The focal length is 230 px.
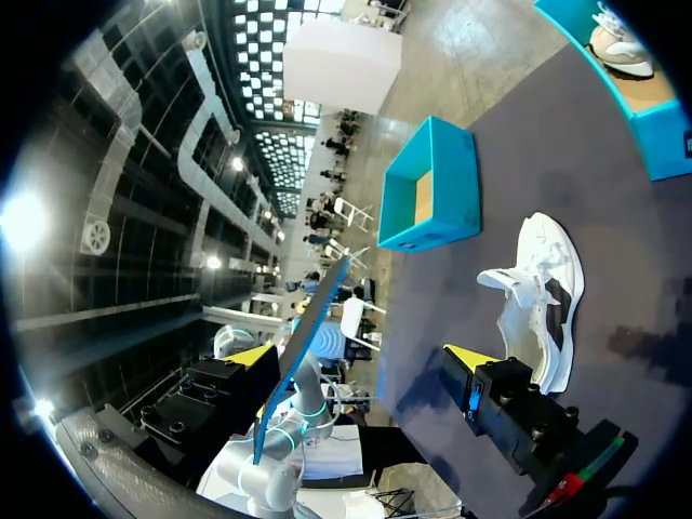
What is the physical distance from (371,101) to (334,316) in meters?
5.208

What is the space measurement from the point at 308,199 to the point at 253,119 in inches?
133.64

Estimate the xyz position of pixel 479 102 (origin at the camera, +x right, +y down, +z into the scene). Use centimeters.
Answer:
(107.5, -148.7, 146.3)

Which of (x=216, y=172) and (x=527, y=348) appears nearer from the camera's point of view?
(x=527, y=348)

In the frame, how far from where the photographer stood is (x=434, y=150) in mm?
456

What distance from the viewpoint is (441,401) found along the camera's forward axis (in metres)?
0.495

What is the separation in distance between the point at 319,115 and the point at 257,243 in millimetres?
4573

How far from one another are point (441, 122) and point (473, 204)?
0.764 ft

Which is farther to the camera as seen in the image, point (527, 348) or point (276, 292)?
point (276, 292)

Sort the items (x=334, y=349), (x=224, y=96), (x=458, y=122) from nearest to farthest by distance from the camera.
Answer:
(x=458, y=122), (x=334, y=349), (x=224, y=96)

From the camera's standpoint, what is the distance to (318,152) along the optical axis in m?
6.580

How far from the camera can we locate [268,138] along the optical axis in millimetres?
6205

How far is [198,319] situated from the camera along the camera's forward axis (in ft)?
16.520

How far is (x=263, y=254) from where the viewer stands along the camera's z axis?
6918 mm

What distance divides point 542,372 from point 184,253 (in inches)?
239.11

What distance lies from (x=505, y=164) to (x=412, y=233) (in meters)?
0.287

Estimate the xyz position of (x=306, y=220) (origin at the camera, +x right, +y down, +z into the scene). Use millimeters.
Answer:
(-1674, -1400, 6743)

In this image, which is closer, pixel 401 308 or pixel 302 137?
pixel 401 308

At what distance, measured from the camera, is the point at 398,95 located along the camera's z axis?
3.704 metres

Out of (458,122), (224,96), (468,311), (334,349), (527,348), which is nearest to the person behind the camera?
(527,348)

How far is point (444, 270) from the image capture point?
0.605m

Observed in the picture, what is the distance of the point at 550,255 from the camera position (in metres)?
0.229

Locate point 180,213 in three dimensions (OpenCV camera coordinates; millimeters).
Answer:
(-4075, -1175, 3828)
